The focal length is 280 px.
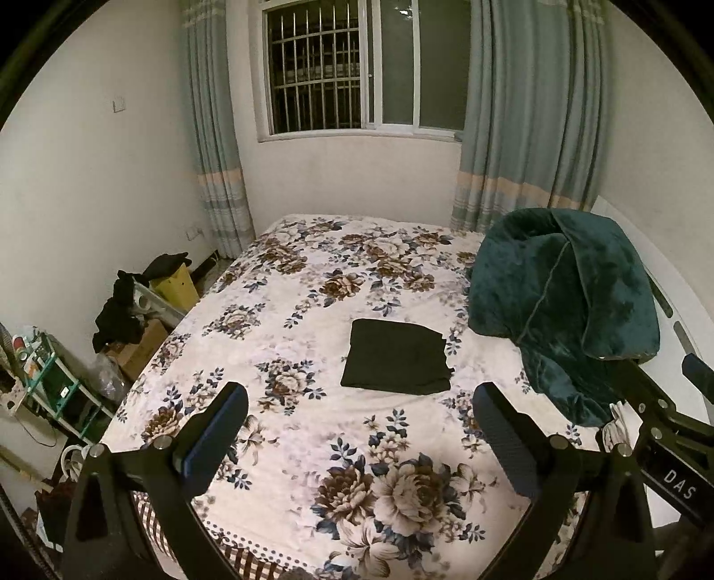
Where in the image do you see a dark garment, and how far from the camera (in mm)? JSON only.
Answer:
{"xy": [396, 357], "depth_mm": 868}

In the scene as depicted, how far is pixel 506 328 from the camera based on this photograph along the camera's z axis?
0.868 m

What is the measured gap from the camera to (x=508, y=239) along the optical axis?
1024 millimetres

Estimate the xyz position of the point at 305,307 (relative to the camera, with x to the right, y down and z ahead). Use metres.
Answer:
(-0.222, 0.027, 1.046)

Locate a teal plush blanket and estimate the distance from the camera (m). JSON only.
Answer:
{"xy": [567, 304], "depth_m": 0.788}

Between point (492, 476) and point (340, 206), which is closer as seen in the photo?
point (492, 476)

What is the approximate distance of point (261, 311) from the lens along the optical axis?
3.382ft

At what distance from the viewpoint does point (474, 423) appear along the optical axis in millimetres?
691

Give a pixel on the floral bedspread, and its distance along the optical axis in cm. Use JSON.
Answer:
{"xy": [312, 277], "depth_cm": 118.5}

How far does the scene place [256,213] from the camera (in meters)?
2.046

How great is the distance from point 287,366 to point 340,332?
22.0 centimetres

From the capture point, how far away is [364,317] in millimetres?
1003

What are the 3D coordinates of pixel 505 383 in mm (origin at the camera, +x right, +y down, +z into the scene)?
(468, 272, 775)

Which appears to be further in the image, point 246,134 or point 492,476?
point 246,134

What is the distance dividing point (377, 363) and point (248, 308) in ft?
1.871

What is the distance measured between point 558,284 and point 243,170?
2.154 metres

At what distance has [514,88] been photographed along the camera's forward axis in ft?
3.333

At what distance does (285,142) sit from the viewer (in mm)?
1632

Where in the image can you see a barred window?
(321, 67)

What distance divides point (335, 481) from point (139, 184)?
2.070 m
